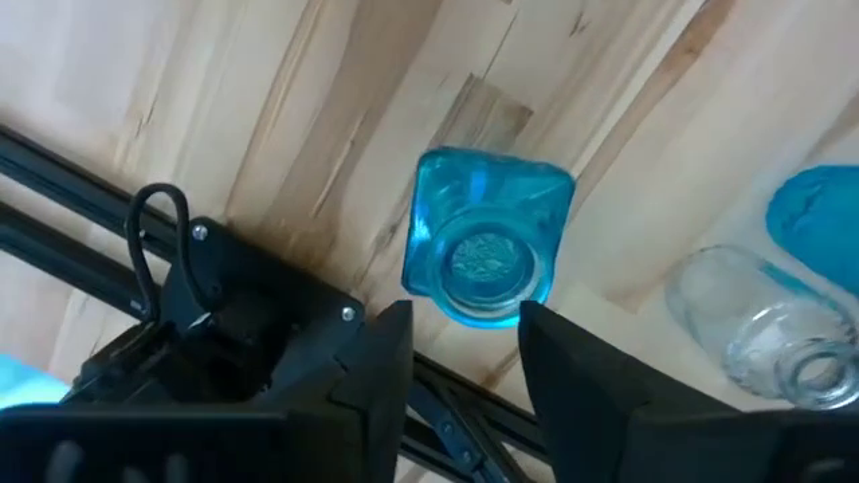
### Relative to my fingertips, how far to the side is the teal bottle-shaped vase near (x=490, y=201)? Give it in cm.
1.1 centimetres to the right.

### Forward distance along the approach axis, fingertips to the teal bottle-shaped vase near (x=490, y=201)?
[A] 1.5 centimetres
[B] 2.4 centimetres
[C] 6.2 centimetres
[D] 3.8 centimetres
C

